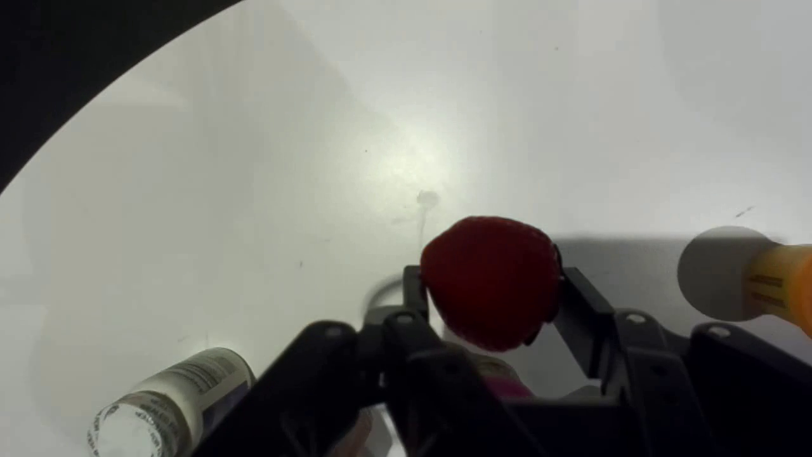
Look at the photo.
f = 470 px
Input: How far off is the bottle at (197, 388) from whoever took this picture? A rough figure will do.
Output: 25 cm
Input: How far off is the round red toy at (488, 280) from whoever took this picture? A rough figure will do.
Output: 15 cm
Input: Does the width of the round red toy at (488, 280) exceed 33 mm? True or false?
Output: true
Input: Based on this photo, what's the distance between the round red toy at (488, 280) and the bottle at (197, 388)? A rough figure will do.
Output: 19 cm
